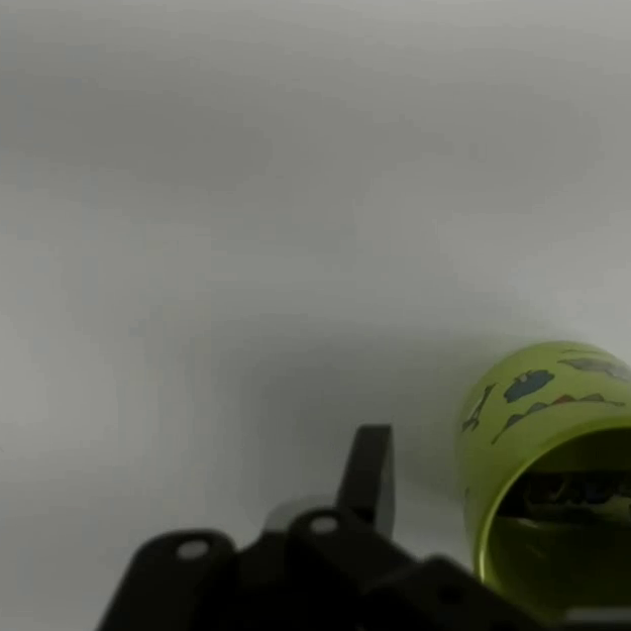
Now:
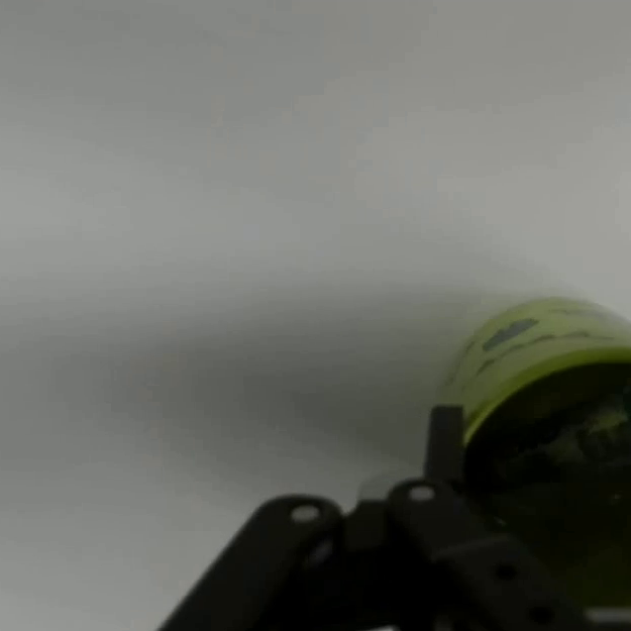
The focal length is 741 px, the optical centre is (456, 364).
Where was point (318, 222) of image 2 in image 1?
[354, 278]
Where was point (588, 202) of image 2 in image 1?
[591, 262]
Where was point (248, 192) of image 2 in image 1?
[292, 252]
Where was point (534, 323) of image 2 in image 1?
[552, 378]
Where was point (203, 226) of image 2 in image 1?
[250, 282]
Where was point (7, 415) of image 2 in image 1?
[67, 448]
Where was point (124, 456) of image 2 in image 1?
[174, 484]
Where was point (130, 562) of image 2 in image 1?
hidden
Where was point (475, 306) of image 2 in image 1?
[491, 351]
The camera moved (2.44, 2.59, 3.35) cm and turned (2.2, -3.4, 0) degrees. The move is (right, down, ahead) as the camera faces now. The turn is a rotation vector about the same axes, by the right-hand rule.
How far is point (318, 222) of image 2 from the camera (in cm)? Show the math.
Match in image 1: (354, 278)
Lens distortion: small
Corrected for the turn = (354, 278) rotated by (-2.2, 3.4, 0) degrees = (399, 307)
Shift in y = 307 - 222 = 85 px
Pixels from centre = 307 - 364 = -57 px
Depth = (focal length * move down - pixels from centre * move ahead) / shift = (741 * 2.59 - (-57) * 3.35) / 85 = (1919.19 - (-190.95)) / 85 = 2110.14 / 85 = 24.8 cm
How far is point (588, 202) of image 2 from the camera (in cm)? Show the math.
Match in image 1: (591, 262)
Lens distortion: small
Corrected for the turn = (591, 262) rotated by (-2.2, 3.4, 0) degrees = (636, 290)
Shift in y = 290 - 202 = 88 px
Pixels from centre = 290 - 364 = -74 px
Depth = (focal length * move down - pixels from centre * move ahead) / shift = (741 * 2.59 - (-74) * 3.35) / 88 = (1919.19 - (-247.9)) / 88 = 2167.09 / 88 = 24.6 cm
